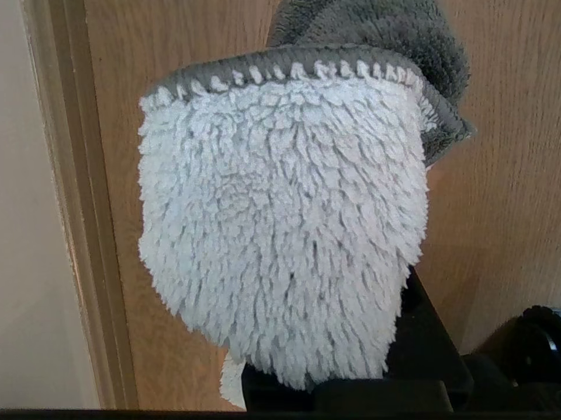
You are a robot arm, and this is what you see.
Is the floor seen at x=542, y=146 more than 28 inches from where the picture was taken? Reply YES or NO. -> NO
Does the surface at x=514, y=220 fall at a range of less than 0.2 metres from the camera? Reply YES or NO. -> NO
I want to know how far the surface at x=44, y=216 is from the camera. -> Looks like 405 millimetres.
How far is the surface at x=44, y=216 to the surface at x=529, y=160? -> 549 millimetres
